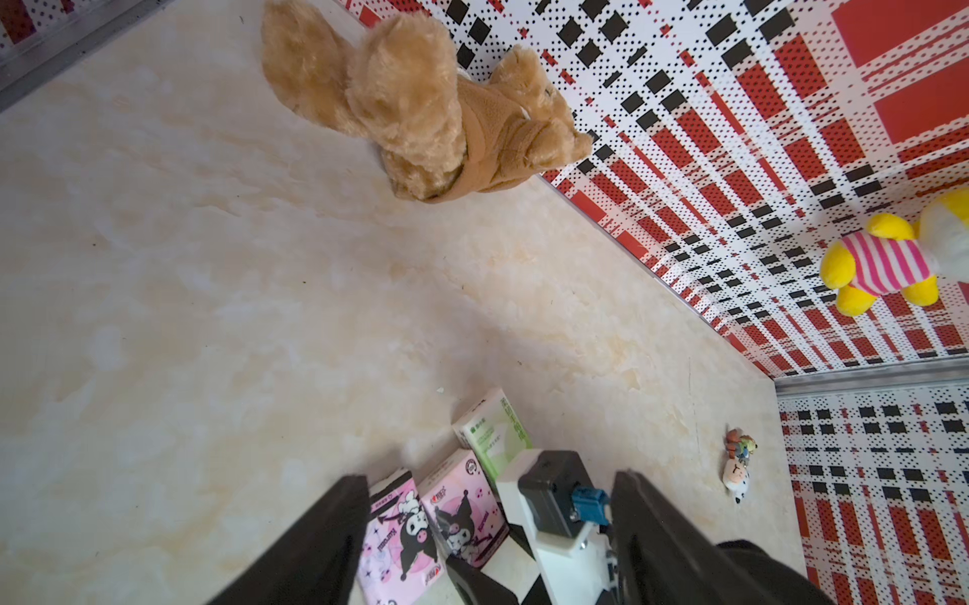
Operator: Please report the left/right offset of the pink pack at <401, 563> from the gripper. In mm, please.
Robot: Left: 59mm
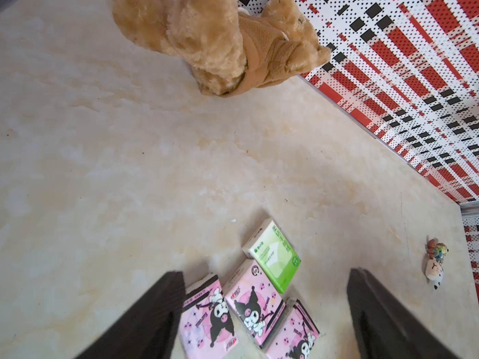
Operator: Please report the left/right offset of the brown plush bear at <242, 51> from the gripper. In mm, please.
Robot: Left: 26mm
